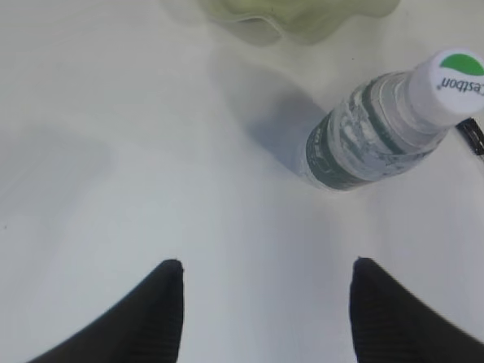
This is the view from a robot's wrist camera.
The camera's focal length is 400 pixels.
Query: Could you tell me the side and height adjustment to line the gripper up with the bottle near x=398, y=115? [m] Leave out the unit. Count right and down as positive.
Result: (0.064, -0.033)
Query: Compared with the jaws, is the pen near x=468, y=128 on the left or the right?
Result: right
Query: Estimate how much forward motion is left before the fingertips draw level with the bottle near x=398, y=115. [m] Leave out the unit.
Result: 0.092
